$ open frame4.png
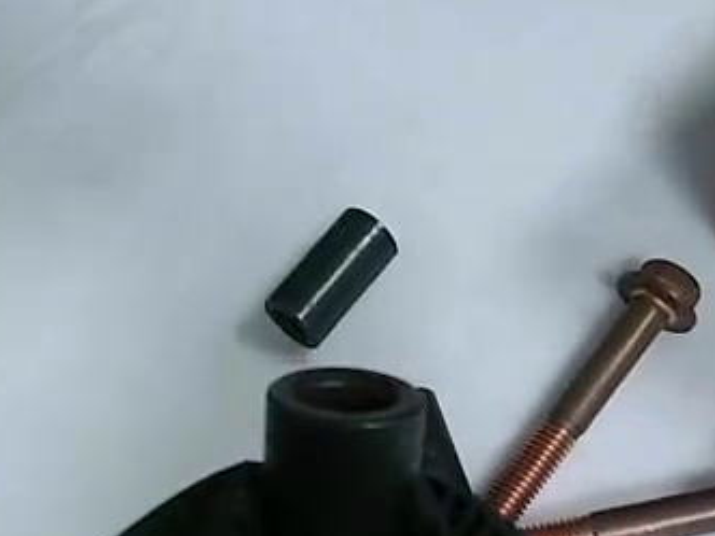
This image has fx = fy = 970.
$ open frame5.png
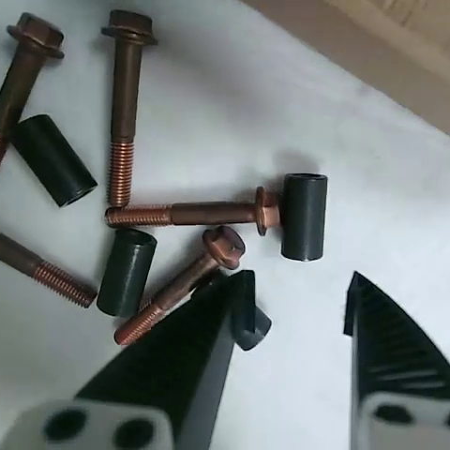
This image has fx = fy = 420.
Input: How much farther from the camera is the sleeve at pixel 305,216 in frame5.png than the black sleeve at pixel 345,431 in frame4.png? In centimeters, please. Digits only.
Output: 5.0
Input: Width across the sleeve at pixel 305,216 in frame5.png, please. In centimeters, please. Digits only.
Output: 1.8
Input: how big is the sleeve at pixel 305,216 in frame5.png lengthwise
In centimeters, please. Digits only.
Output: 3.5
